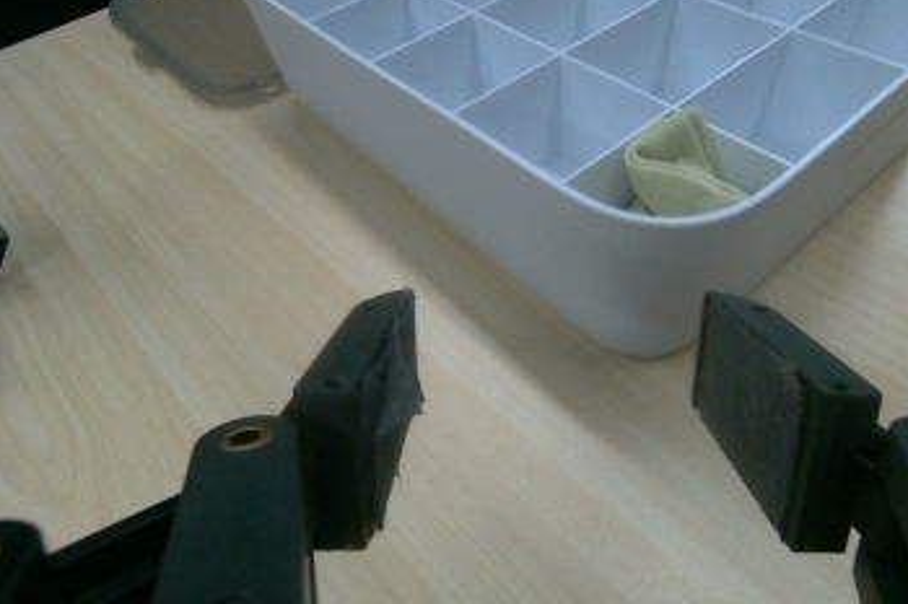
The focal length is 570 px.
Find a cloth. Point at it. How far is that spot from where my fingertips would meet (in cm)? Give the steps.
Where the fingertips would meet: at (549, 325), depth ≈ 11.2 cm
Cloth: at (675, 164), depth ≈ 19.8 cm
Ahead = object depth − fingertip depth = 19.8 − 11.2 = 8.6 cm
Right of the fingertips ≈ 5.1 cm
Down from the fingertips ≈ -5.2 cm
Distance = √(ahead² + right² + down²) = √(8.6² + 5.1² + (-5.2)²) = 11.3 cm
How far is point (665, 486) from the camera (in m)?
0.184
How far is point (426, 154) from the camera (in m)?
0.219
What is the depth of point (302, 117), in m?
0.332
